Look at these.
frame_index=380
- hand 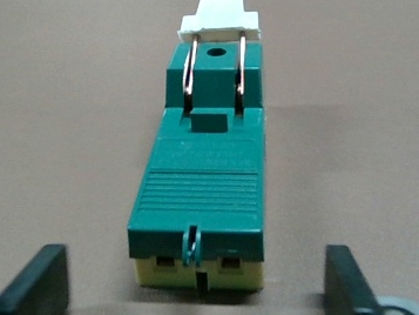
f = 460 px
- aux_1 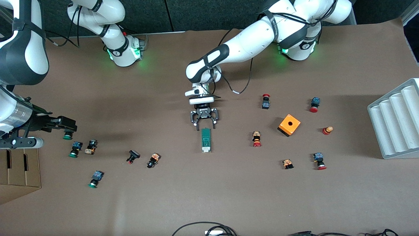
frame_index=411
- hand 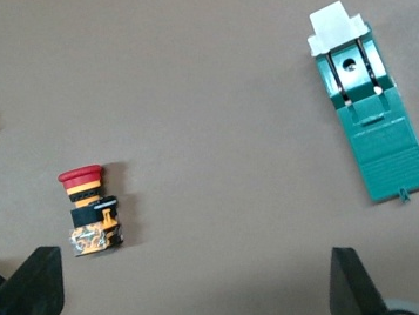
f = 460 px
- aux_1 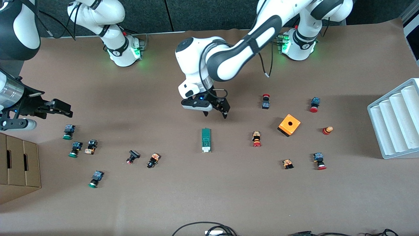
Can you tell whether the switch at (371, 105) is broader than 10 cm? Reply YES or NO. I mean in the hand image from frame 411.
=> NO
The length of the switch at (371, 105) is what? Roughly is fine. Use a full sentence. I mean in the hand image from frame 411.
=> In the real world, the longest dimension of the switch at (371, 105) is about 14 cm.
